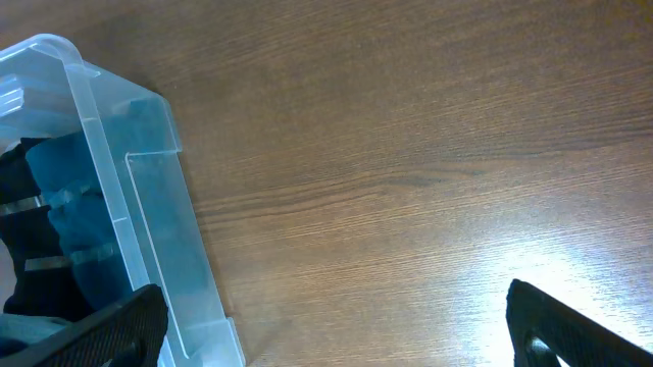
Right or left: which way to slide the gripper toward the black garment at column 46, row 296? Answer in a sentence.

Relative to the gripper, the black garment at column 46, row 296 is on the left.

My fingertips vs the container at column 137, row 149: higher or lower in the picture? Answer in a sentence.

The fingertips are lower in the picture.

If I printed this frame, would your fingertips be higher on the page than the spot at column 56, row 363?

Yes.

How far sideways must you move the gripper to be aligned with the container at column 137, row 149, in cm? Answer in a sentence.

Compared with the fingertips, the container at column 137, row 149 sits off to the side by 17.5cm left.

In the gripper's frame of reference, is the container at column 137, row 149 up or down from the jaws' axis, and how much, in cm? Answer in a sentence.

The gripper's vertical error to the container at column 137, row 149, expressed in its own frame, is 2.8cm down.

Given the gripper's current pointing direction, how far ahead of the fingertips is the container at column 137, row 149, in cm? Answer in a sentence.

Along the tool axis, the container at column 137, row 149 sits beyond the tool tip by 21.8cm.

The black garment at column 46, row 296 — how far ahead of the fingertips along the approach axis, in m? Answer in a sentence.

The fingertips would draw even with the black garment at column 46, row 296 after a forward move of 0.196m.

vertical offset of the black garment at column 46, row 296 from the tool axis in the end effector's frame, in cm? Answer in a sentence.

The up/down offset of the black garment at column 46, row 296 from the tool axis, in the end effector's frame, is 18.7cm down.

